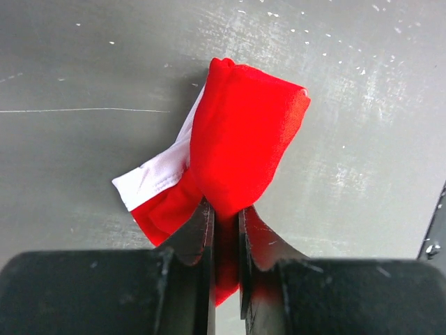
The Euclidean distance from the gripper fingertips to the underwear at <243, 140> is 49 millimetres.
